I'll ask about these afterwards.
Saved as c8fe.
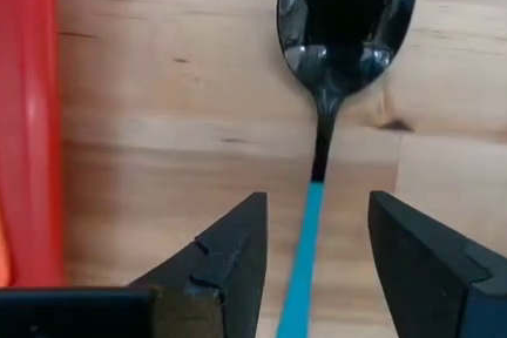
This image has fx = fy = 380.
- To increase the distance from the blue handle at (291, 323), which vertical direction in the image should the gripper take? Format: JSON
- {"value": "up"}
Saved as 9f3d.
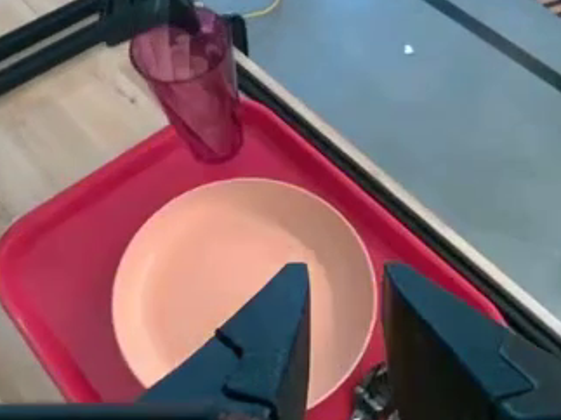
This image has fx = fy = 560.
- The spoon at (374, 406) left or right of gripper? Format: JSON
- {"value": "right"}
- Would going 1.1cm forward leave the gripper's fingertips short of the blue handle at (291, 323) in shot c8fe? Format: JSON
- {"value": true}
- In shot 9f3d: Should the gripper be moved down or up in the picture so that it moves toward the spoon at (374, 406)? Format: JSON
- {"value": "down"}
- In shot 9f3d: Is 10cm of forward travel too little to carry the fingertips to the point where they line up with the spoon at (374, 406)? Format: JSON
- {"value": true}
